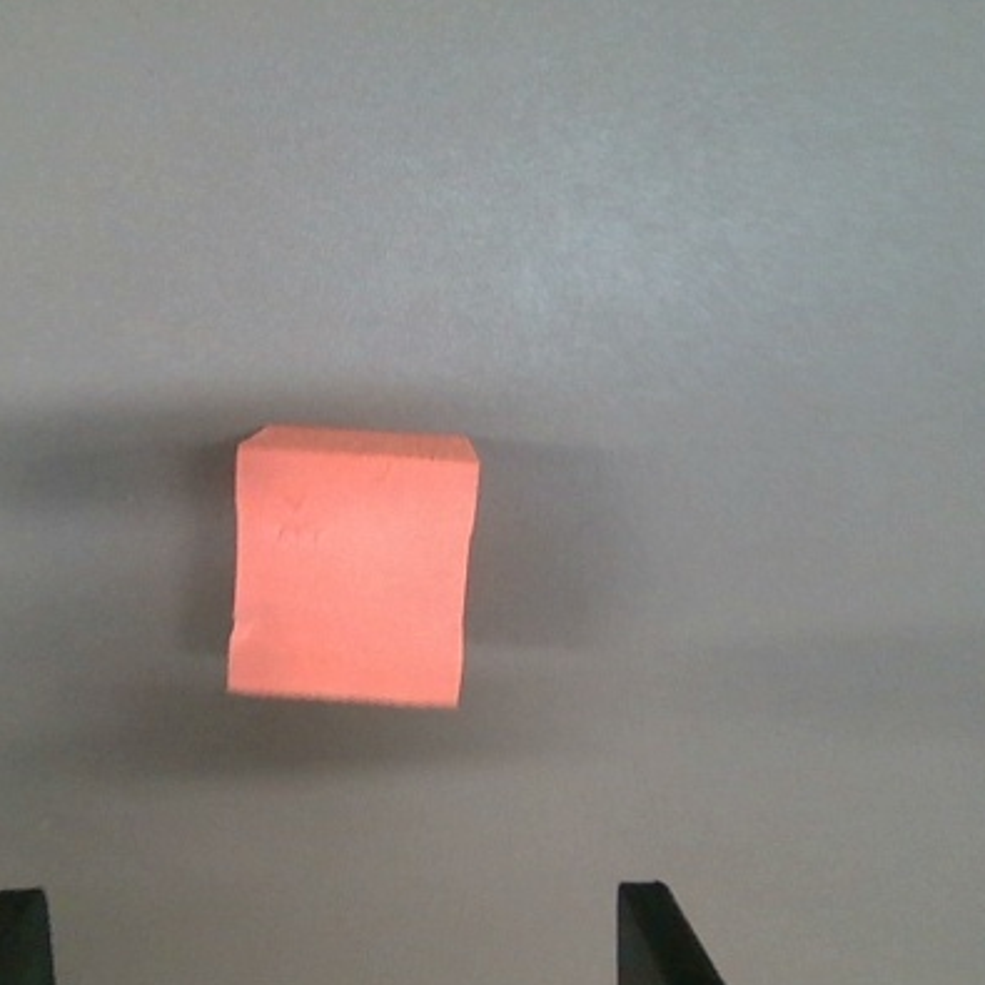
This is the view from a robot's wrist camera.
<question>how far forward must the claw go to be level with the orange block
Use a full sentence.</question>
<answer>The fingertips would come level with the orange block after a forward move of 3.4 inches.</answer>
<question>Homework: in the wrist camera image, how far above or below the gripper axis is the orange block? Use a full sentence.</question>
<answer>To line the gripper up with the orange block in its own frame, it must move 1.8 inches up.</answer>
